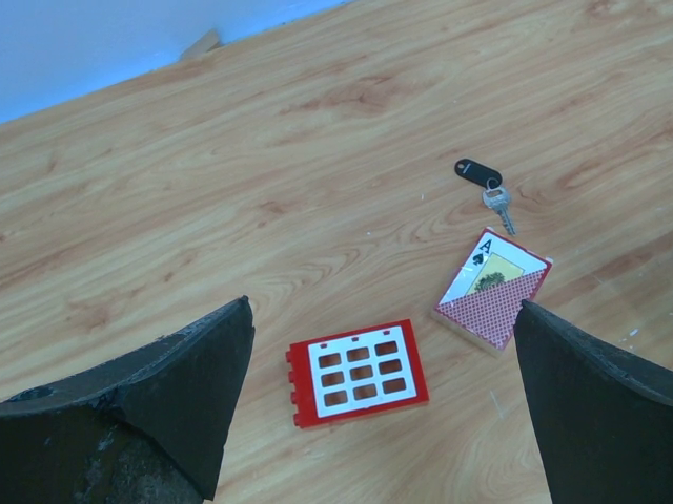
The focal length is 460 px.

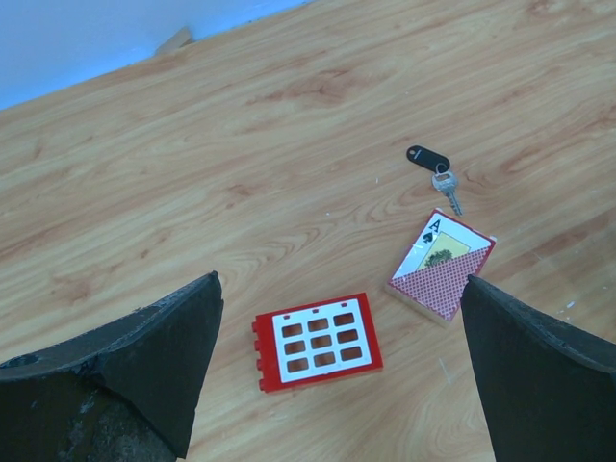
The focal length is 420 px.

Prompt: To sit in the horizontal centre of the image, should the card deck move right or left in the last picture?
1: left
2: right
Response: 1

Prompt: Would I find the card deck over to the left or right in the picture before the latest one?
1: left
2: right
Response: 2

